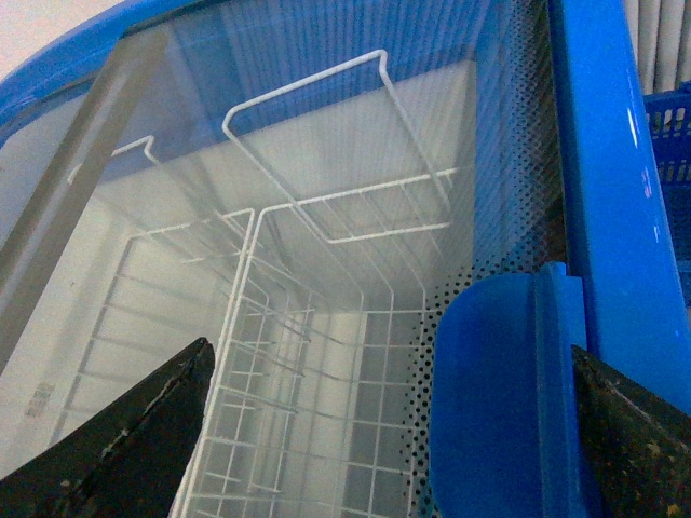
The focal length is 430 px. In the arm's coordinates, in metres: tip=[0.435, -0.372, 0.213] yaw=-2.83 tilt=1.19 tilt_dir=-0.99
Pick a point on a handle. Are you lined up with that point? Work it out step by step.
Handle: pixel (497, 400)
Where the gripper would land if it went straight down: (430, 387)
Error right in the image ≈ 0.018 m
Error up in the image ≈ -0.007 m
Image right, in the arm's axes = (cos(yaw), sin(yaw)) = (cos(-2.83), sin(-2.83)) = (-0.952, -0.307)
Image up, in the arm's axes = (-sin(yaw), cos(yaw)) = (0.307, -0.952)
Move = error right · image right + error up · image up = 0.018 · (-0.952, -0.307) + (-0.007) · (0.307, -0.952) = (-0.019, 0.001) m
New position = tip + move = (0.435, -0.372) + (-0.019, 0.001) = (0.416, -0.371) m
Distance to move = √((-0.019)² + 0.001²) = 0.019 m
Lined up (within 0.02 m)? 0.019 < 0.02, so yes
